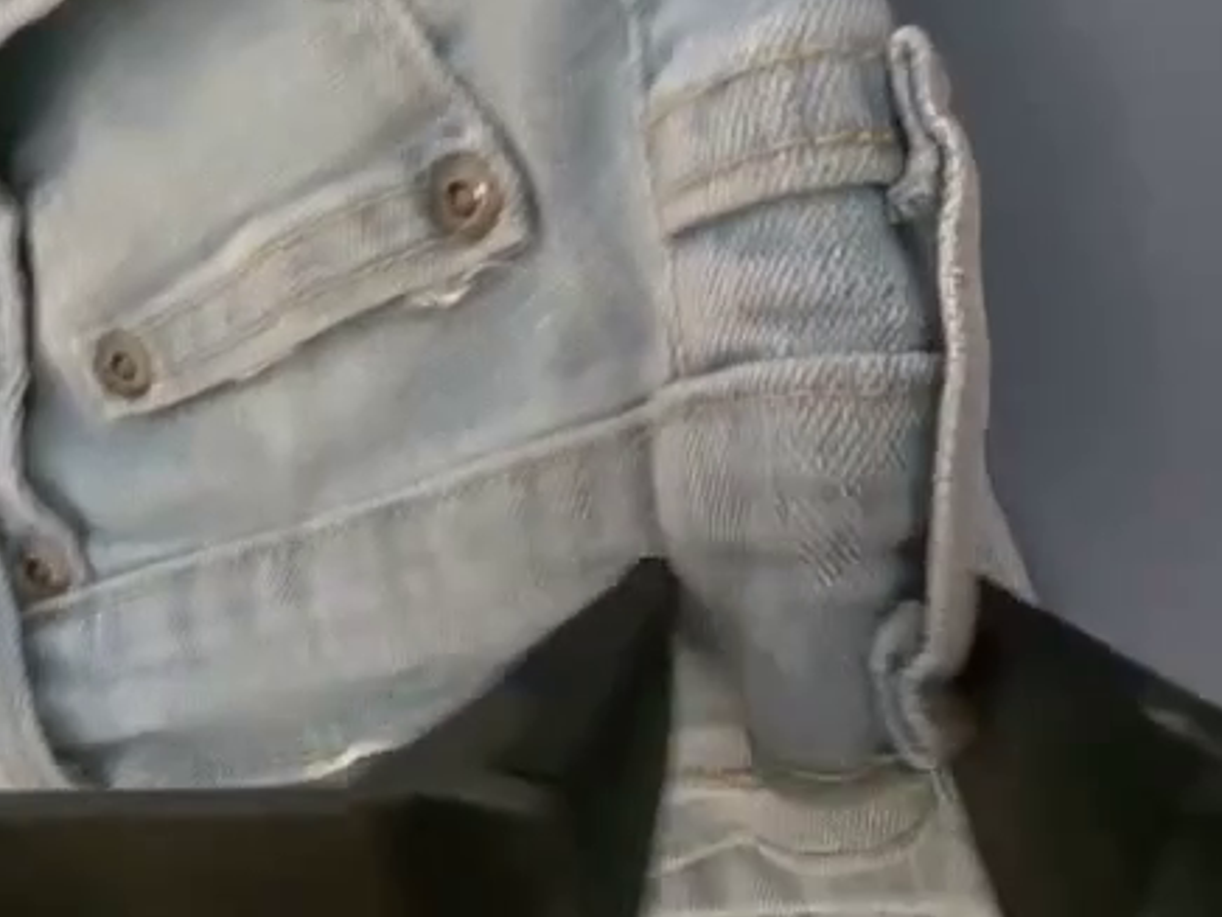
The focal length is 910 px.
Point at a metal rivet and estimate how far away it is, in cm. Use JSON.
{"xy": [466, 189], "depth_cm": 11.6}
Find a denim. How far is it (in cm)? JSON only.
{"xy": [455, 416], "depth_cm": 12.5}
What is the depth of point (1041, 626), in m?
0.09
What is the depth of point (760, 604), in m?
0.10
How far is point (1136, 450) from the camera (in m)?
0.12
